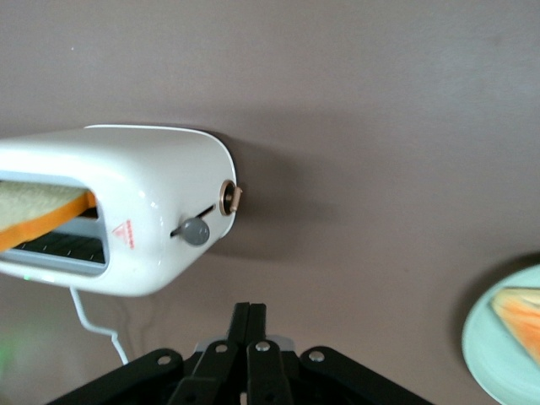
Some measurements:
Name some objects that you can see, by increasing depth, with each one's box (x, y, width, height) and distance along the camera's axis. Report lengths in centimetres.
1. bread slice: [0, 181, 95, 70], 24.5 cm
2. white toaster: [0, 125, 241, 171], 25.2 cm
3. bread slice: [491, 288, 49, 77], 31.8 cm
4. light green plate: [462, 266, 78, 139], 35.8 cm

